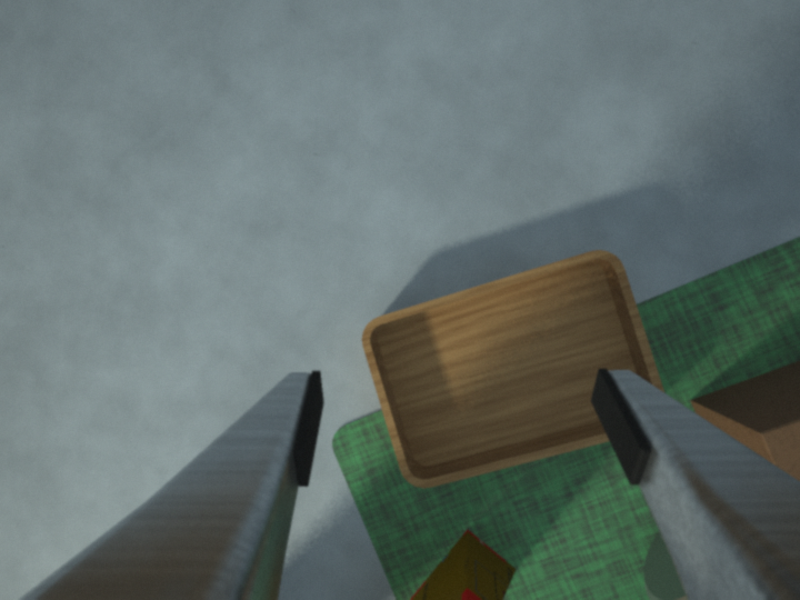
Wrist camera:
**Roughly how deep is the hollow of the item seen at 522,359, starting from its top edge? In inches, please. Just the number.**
1.0

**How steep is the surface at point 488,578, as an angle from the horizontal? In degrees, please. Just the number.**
90

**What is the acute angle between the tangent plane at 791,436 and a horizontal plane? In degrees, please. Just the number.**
0

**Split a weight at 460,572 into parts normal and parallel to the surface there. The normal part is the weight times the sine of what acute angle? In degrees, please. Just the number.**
0

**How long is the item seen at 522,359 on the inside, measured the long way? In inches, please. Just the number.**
5.8

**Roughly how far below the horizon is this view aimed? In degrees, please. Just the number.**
82

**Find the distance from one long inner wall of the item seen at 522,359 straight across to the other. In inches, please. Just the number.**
3.8

